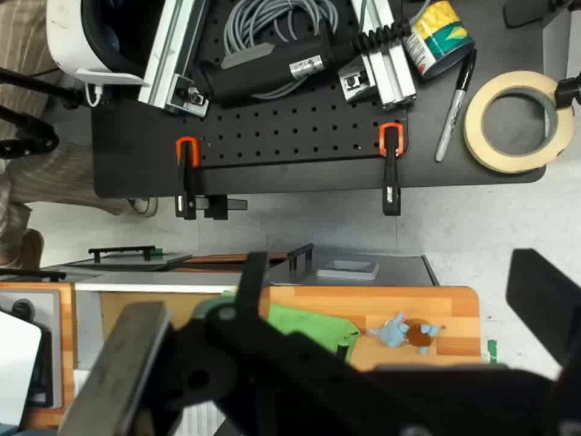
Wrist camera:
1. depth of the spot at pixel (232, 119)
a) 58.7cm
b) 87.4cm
a) 58.7cm
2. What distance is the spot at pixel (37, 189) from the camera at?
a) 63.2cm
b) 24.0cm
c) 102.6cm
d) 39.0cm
c) 102.6cm
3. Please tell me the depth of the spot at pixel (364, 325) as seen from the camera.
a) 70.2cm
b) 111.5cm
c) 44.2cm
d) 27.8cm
a) 70.2cm
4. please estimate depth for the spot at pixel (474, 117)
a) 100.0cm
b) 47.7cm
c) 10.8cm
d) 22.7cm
b) 47.7cm
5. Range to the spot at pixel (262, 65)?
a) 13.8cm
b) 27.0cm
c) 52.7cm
c) 52.7cm
